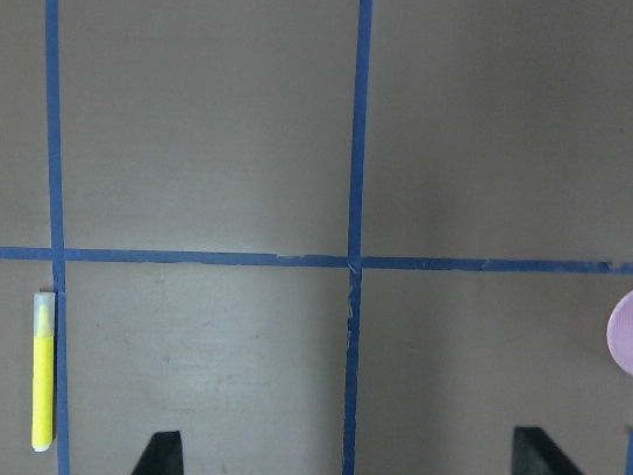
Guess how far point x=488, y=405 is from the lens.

45.2cm.

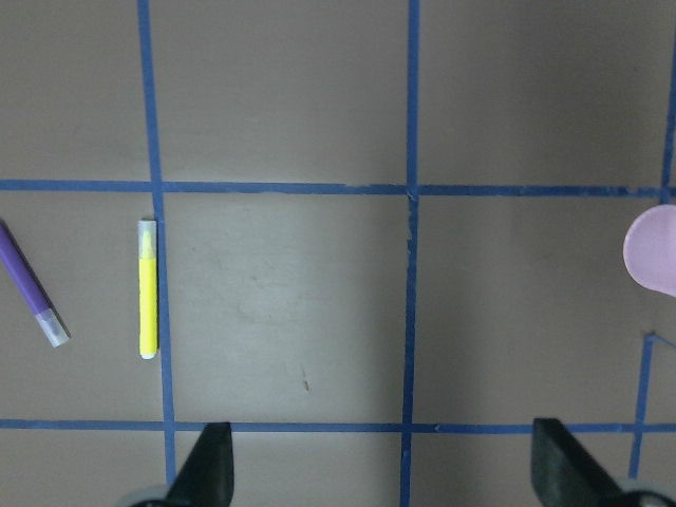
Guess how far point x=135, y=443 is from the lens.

49.9cm.

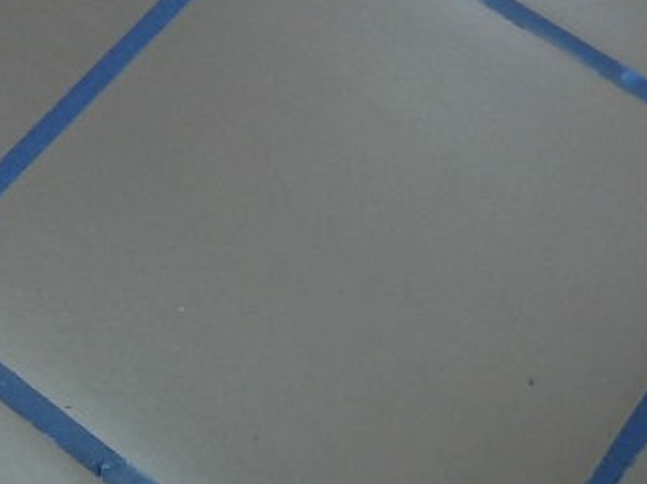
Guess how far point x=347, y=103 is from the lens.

36.1cm.

